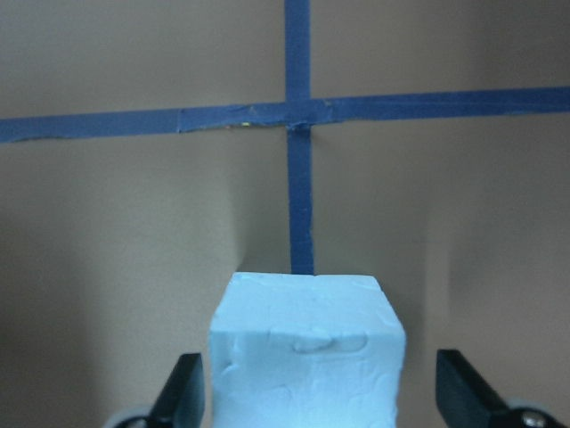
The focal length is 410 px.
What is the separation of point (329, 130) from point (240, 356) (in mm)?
95

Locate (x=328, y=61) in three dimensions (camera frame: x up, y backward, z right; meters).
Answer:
(0.061, -0.167, 0.017)

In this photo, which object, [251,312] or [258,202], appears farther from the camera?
[258,202]

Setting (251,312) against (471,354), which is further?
(471,354)

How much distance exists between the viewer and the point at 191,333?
18.7 centimetres

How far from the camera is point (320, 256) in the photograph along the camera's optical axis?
0.587 feet

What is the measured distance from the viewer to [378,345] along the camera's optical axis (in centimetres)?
12.2

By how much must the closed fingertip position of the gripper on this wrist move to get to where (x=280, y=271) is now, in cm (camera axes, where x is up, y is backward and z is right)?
(3.3, -2.1, -1.5)

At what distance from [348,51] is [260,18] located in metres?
0.038

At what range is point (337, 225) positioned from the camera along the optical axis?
176 millimetres

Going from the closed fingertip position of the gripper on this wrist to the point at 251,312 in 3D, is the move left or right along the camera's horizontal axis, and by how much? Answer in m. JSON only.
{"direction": "left", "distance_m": 0.023}

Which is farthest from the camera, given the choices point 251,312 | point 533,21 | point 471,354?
point 471,354

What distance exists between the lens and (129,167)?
17.8 centimetres

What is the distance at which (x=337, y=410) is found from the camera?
0.124m

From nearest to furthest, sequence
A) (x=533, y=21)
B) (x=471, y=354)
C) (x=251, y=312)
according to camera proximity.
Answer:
(x=251, y=312) → (x=533, y=21) → (x=471, y=354)

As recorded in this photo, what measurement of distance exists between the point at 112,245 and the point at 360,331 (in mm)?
117

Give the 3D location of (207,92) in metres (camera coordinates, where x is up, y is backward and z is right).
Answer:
(0.050, -0.171, -0.033)

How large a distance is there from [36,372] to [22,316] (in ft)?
0.092

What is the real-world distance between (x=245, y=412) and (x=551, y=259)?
139 mm

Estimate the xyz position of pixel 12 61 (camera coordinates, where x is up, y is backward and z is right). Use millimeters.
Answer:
(65, -174, -116)

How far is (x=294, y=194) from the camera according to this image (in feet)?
0.576

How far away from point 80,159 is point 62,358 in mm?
94

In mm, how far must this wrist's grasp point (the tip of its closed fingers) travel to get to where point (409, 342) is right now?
47

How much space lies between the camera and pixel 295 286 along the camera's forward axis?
164 millimetres

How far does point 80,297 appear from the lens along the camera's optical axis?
0.616ft

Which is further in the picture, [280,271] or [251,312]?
[280,271]

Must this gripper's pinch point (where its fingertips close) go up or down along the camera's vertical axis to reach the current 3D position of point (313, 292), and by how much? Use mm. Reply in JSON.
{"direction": "up", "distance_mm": 28}
